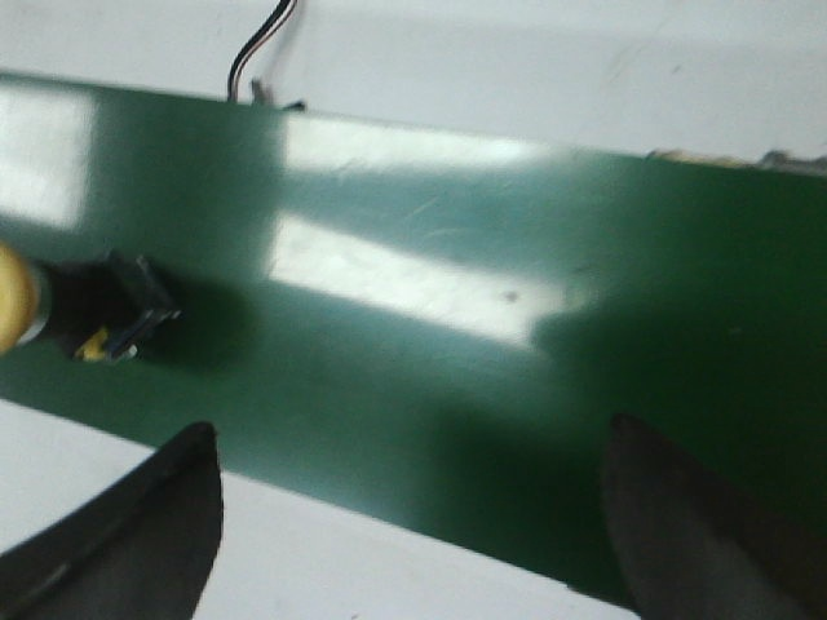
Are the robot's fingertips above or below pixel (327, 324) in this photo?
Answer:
Below.
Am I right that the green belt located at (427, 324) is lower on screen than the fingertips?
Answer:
No.
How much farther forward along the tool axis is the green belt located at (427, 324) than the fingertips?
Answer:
4.4in.
